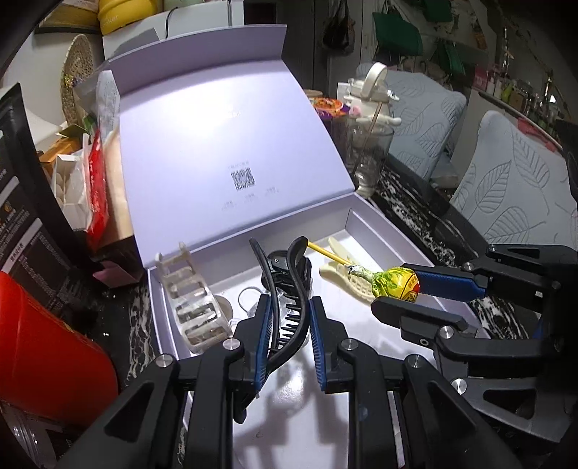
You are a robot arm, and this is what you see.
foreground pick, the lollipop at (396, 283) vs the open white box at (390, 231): The lollipop.
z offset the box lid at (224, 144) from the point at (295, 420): 6 centimetres.
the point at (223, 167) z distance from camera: 19 centimetres.
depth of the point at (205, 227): 18 centimetres.
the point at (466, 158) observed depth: 113 centimetres.
